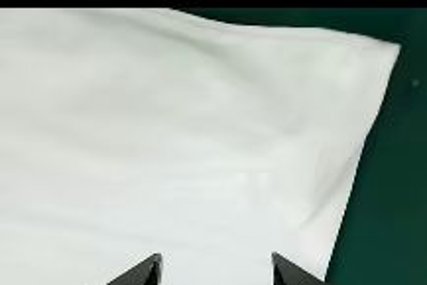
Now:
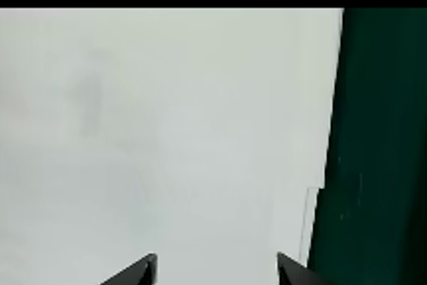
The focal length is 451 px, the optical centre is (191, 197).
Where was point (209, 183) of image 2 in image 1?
out of view
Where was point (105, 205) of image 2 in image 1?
out of view
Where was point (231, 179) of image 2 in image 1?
out of view
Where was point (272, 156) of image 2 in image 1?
hidden
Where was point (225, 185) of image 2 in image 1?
out of view
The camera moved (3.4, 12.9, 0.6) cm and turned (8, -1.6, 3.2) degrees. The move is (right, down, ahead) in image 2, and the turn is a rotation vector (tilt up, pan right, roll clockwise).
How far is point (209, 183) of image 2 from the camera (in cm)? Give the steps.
Same point in image 1: out of view, so can't triangulate
Depth by eye ≈ 32.2 cm
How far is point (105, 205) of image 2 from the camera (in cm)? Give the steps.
Same point in image 1: out of view, so can't triangulate
Depth by eye ≈ 34.0 cm
